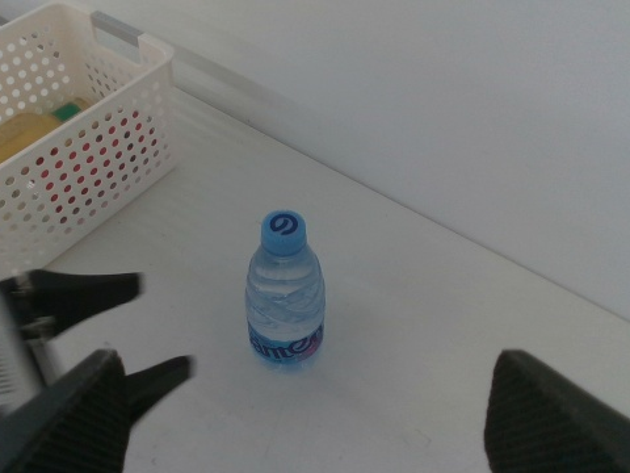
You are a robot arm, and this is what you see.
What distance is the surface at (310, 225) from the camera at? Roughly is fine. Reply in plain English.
The distance from the camera to the surface at (310, 225) is 62 cm.
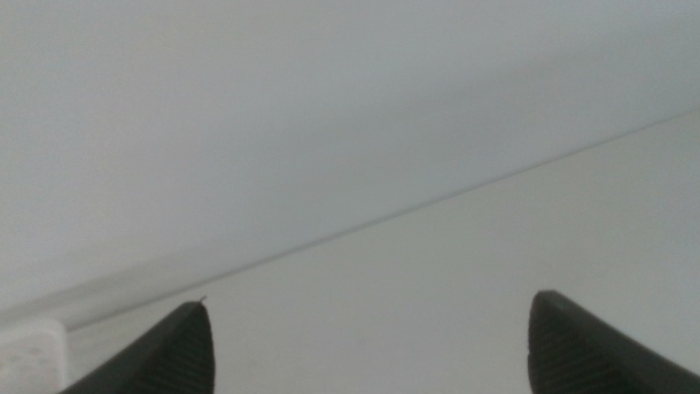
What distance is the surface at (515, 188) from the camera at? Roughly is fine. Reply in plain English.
The distance from the camera to the surface at (515, 188) is 65 cm.
